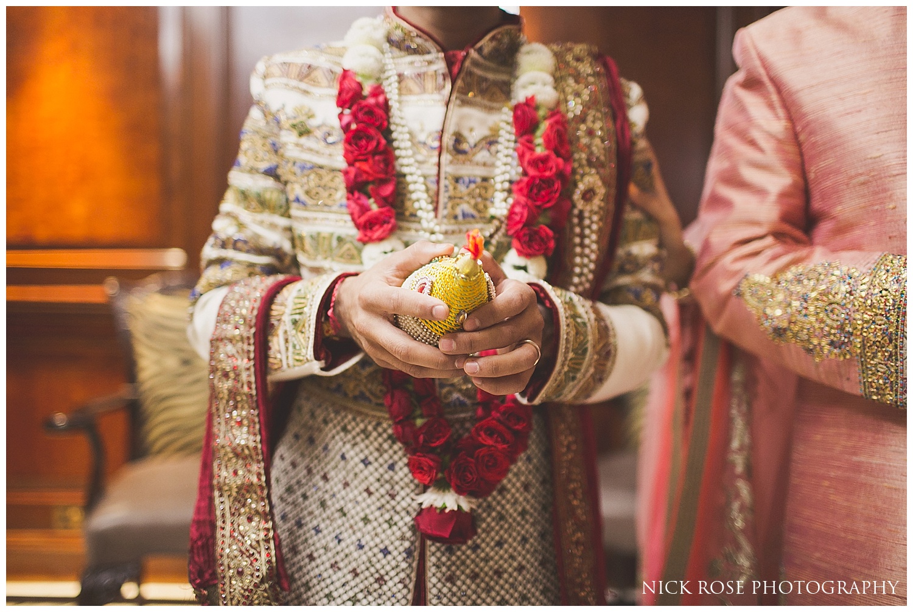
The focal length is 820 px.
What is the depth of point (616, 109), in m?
0.986
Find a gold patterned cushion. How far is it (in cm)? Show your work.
Position in the image: (167, 374)
Endpoints: (154, 292), (178, 454)
Size in pixels = √((178 − 154)² + (454 − 292)²) = 164 px
Physical size ≈ 37.5 cm
Distance from the camera = focal length × physical size ÷ size in pixels = 820 × 37.5 ÷ 164 = 187.5 cm
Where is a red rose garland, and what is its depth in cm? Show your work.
Position in the image: (529, 242)
Endpoints: (380, 85), (464, 541)
Size in pixels = √((464 − 380)² + (541 − 85)²) = 464 px
Physical size ≈ 52.0 cm
Distance from the camera = focal length × physical size ÷ size in pixels = 820 × 52.0 ÷ 464 = 91.9 cm
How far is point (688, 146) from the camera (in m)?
1.388
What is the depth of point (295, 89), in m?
0.952
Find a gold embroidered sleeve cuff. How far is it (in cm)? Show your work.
Position in the image: (839, 319)
Endpoints: (746, 275), (905, 350)
Size in pixels = √((905 − 746)² + (350 − 275)²) = 176 px
Physical size ≈ 20.9 cm
Distance from the camera = focal length × physical size ÷ size in pixels = 820 × 20.9 ÷ 176 = 97.4 cm
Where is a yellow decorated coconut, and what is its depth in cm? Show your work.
Position in the image: (450, 290)
Endpoints: (414, 337), (483, 241)
Size in pixels = √((483 − 414)² + (337 − 241)²) = 118 px
Physical size ≈ 10.9 cm
Distance from the camera = focal length × physical size ÷ size in pixels = 820 × 10.9 ÷ 118 = 75.7 cm
